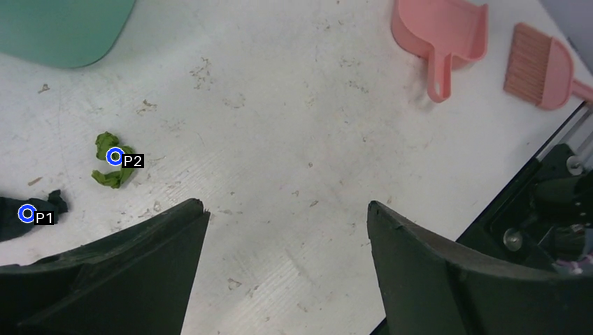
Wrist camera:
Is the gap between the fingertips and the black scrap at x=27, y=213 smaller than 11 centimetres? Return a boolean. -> false
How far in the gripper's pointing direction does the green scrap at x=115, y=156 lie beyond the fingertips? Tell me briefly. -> 10.8 centimetres forward.
